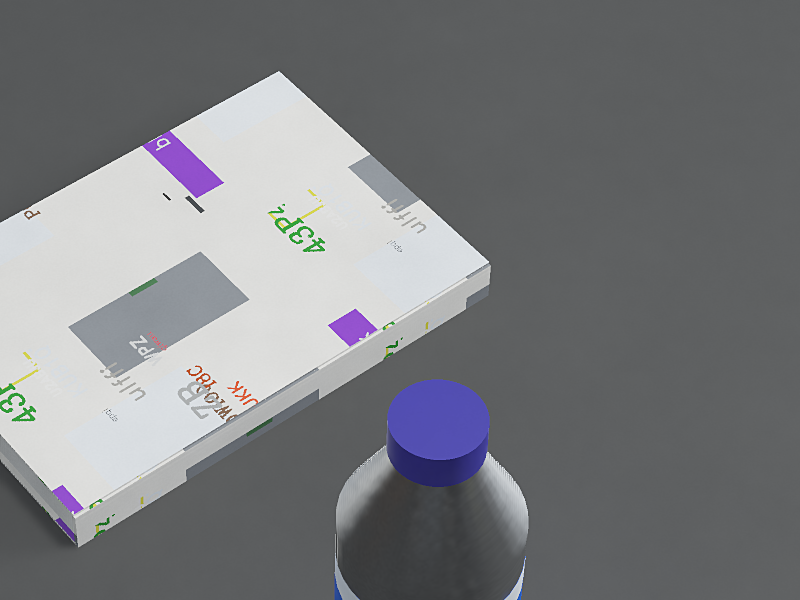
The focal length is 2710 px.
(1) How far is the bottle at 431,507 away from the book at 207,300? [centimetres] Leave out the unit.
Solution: 23.0
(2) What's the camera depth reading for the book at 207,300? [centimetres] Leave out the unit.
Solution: 100.6
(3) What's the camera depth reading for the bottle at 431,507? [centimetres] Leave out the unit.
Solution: 80.0
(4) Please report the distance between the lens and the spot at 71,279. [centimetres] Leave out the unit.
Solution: 101.1
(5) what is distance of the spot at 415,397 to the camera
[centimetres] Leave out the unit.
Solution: 79.9
